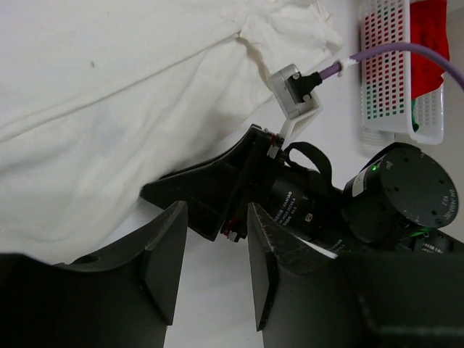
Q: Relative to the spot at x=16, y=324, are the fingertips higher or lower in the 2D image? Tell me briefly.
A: The fingertips are higher in the 2D image.
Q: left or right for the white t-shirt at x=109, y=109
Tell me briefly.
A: Pretty sure it's left.
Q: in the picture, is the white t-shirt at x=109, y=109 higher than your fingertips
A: Yes.
